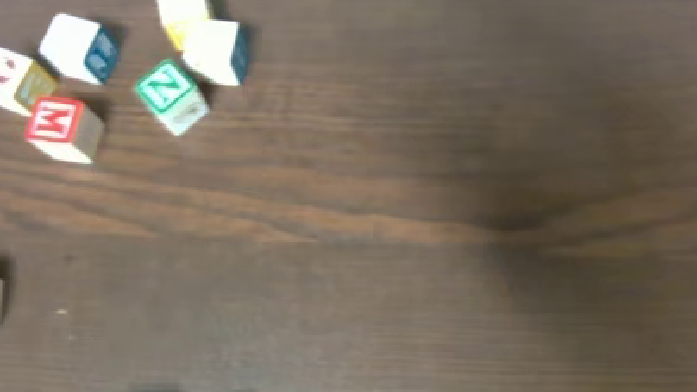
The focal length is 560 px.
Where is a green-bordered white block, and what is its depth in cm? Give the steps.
Pixel: (171, 95)
Endpoints: (152, 113), (192, 81)
Size in the image = √((192 - 152)² + (113 - 81)²) = 51 px
Actual size ≈ 3.2 cm
Distance = focal length × actual size / size in the image = 560 × 3.2 / 51 = 35.1 cm
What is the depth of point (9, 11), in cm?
40.1
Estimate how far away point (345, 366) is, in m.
0.340
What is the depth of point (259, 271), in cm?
35.4
